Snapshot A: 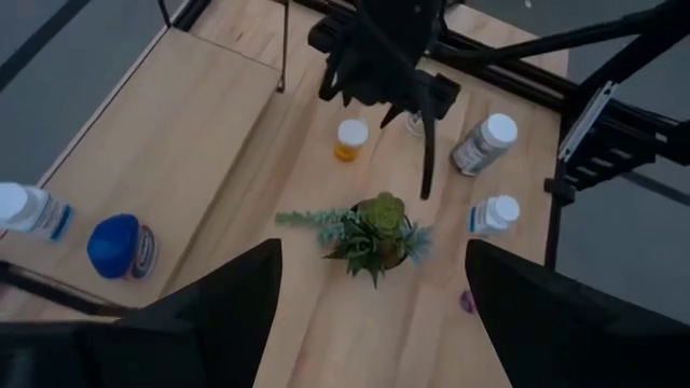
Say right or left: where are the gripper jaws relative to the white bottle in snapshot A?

right

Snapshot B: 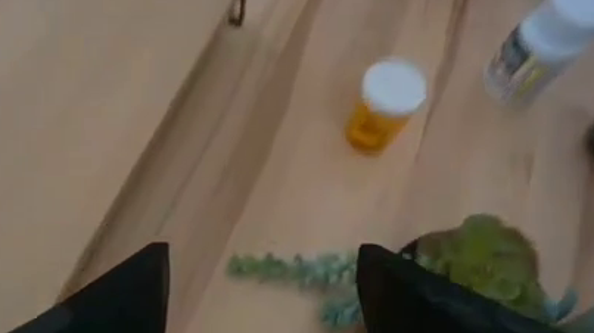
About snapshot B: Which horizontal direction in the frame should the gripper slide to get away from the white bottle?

left

